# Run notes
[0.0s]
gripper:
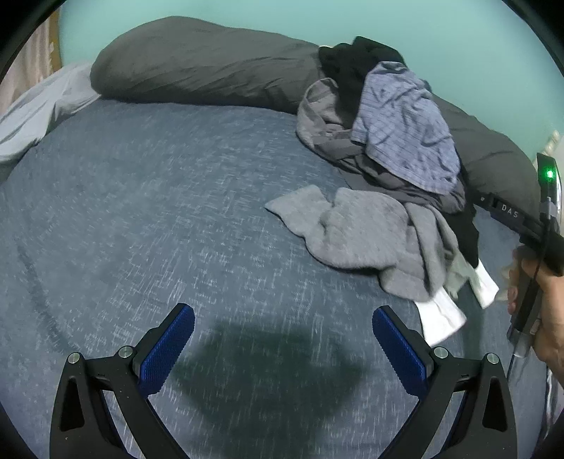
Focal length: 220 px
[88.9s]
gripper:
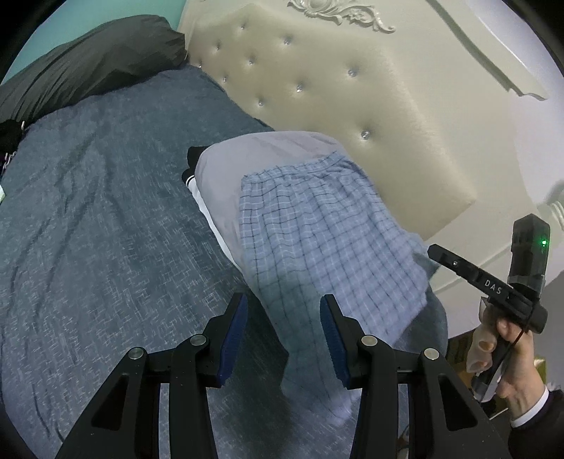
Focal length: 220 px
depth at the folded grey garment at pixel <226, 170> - 27.6 centimetres
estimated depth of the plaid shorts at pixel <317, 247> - 21.7 centimetres
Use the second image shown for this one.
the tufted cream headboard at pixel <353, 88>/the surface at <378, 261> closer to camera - the surface at <378, 261>
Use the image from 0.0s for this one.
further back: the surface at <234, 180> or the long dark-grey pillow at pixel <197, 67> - the long dark-grey pillow at pixel <197, 67>
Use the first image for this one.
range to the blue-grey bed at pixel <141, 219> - 22.4 centimetres
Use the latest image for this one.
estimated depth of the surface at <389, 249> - 23.7 centimetres
